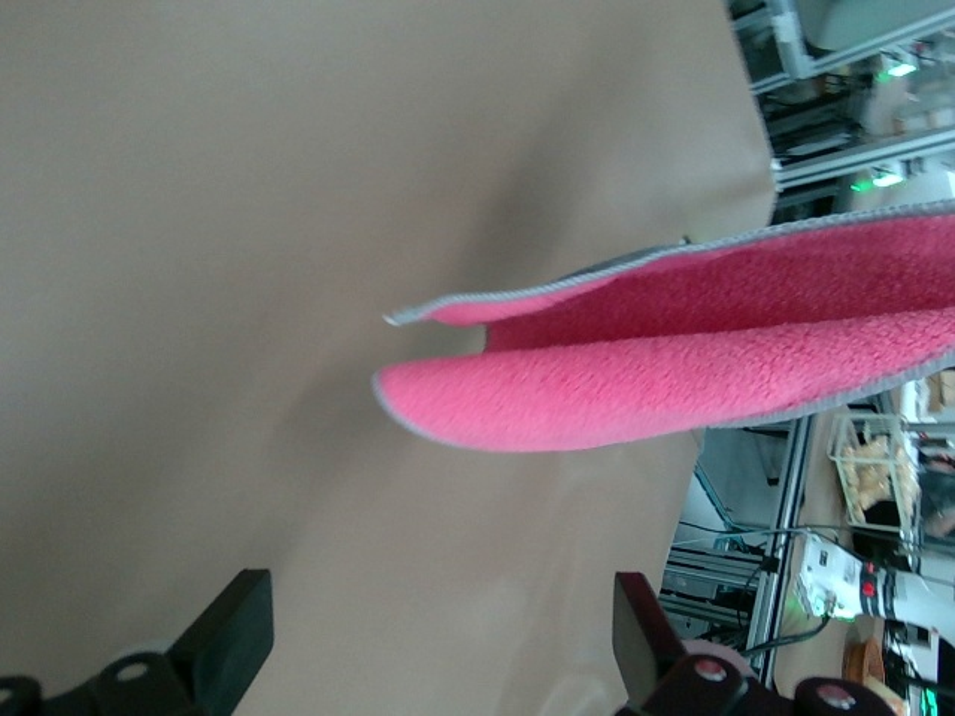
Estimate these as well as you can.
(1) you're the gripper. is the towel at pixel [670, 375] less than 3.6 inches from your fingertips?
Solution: No.
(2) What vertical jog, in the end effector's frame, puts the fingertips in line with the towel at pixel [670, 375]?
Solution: Up 2.1 inches.
